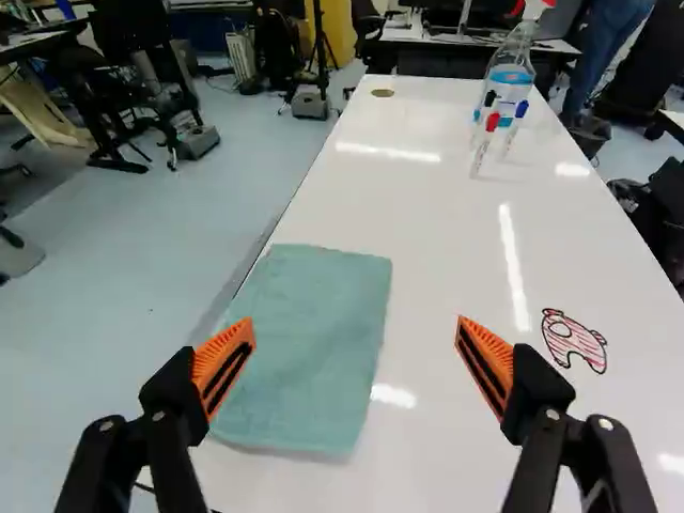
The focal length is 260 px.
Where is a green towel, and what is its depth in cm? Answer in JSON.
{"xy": [315, 337], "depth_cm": 28.9}
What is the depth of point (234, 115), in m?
2.650
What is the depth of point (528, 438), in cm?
9.5
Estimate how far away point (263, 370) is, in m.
0.262
